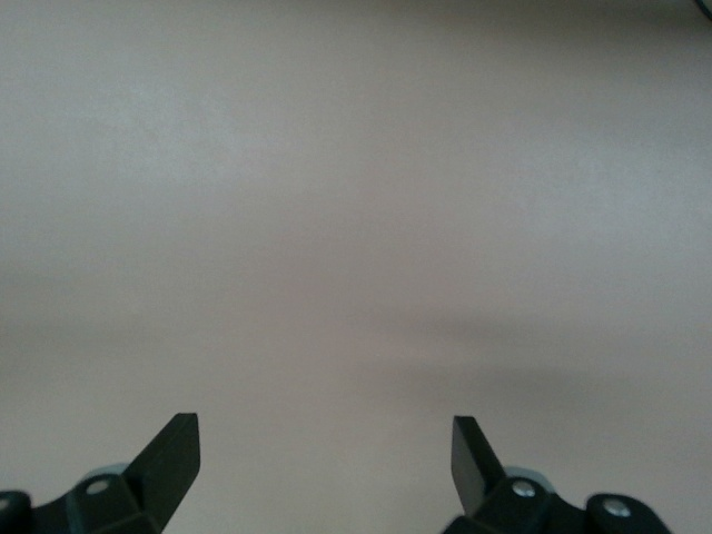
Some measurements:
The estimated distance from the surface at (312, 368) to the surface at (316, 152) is 11.0 inches.
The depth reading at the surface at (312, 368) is 22.4 inches.
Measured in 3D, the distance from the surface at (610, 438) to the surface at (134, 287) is 26.3 inches.
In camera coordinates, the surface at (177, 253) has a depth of 21.6 inches.
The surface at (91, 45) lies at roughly 20.2 inches from the camera.
